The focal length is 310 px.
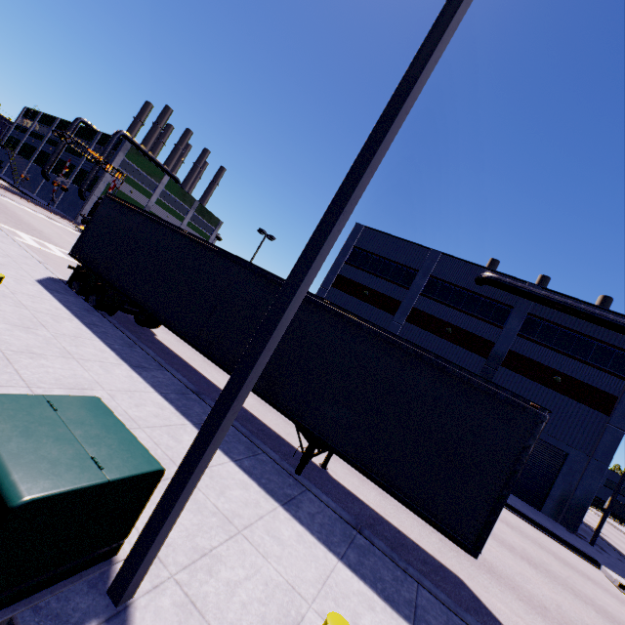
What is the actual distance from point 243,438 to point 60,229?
32693 mm

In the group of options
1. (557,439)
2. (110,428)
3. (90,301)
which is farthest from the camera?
(557,439)

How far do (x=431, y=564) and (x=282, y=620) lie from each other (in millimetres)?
5116

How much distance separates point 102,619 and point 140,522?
111 centimetres

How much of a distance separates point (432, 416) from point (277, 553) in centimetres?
359

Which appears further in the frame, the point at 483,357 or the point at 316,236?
the point at 483,357

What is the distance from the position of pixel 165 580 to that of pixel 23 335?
5.86 meters

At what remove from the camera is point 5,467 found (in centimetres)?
225

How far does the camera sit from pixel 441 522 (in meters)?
5.64

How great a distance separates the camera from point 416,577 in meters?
5.62

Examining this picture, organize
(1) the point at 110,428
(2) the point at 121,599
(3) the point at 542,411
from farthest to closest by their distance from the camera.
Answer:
(3) the point at 542,411 > (1) the point at 110,428 > (2) the point at 121,599

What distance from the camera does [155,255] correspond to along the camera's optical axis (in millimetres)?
10242

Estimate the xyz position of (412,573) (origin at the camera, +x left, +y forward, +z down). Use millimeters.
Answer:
(-1817, 5672, 4741)

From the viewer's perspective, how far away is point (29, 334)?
6.53 meters

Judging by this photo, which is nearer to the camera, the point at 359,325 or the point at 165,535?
the point at 165,535

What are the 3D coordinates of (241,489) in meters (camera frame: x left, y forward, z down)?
(1.21, 5.35, 3.04)

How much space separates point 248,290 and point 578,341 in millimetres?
25939

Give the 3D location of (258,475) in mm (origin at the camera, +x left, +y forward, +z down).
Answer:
(1058, 6098, 3173)

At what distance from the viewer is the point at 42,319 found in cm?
755

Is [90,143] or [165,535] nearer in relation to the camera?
[165,535]

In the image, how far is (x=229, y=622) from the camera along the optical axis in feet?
10.3

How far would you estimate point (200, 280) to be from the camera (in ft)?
30.3

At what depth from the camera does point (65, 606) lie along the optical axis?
8.35 ft
